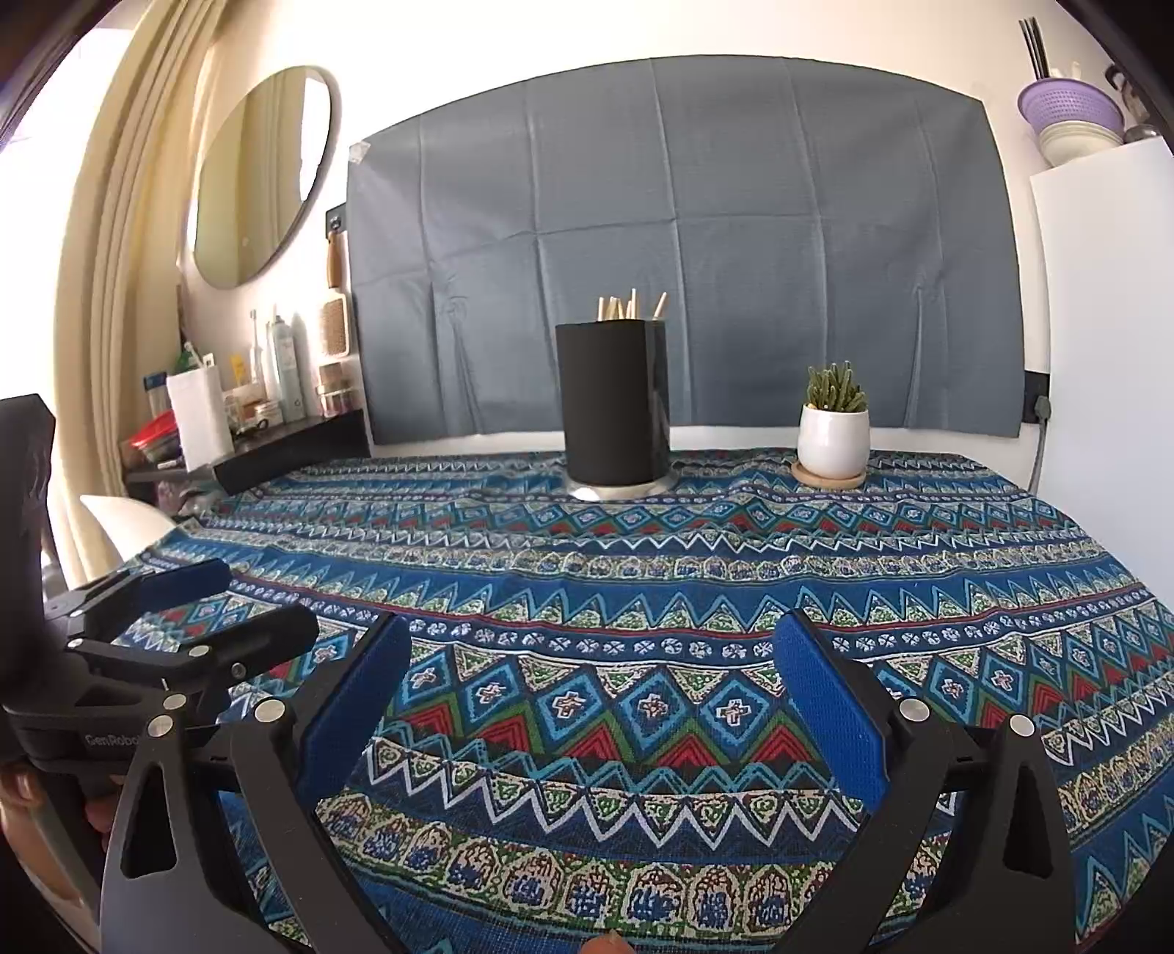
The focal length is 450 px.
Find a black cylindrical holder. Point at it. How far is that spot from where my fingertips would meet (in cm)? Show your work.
Where the fingertips would meet: at (588, 613), depth: about 12.9 cm
Black cylindrical holder: at (613, 365), depth: about 38.8 cm
Ahead = object depth - fingertip depth = 38.8 - 12.9 = 25.9 cm
Right of the fingertips: about 2.4 cm
Down from the fingertips: about -14.5 cm
Straight-line distance = sqrt(ahead^2 + right^2 + down^2) = sqrt(25.9^2 + 2.4^2 + (-14.5)^2) = 29.8 cm
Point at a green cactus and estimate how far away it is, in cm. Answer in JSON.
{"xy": [833, 389], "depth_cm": 39.0}
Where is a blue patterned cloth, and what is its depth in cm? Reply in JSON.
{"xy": [593, 753], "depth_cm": 15.5}
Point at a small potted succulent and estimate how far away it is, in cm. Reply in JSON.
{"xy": [833, 425], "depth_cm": 38.1}
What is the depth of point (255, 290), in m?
0.759
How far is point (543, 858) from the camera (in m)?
0.109
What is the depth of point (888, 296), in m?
0.501
